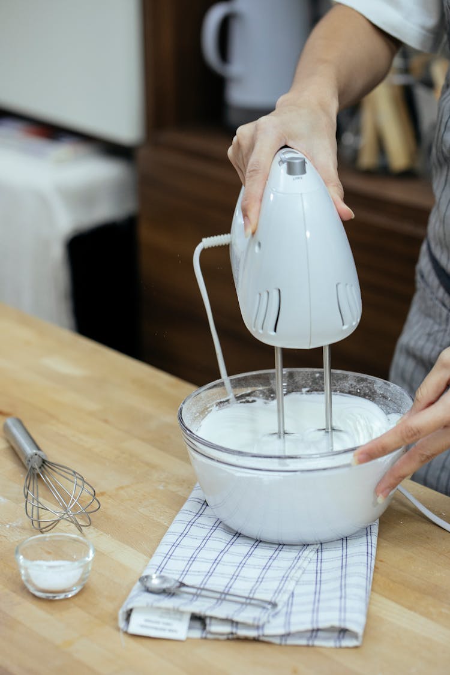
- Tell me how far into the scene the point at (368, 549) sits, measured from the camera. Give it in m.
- 1.361 m
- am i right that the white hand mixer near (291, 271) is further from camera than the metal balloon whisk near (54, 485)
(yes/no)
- No
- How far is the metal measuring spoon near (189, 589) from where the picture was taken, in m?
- 1.291 m
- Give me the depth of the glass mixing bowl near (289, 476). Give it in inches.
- 51.8 in
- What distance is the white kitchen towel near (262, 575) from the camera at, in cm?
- 132.1 cm
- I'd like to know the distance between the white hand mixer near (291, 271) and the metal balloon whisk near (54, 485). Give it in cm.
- 41.9 cm
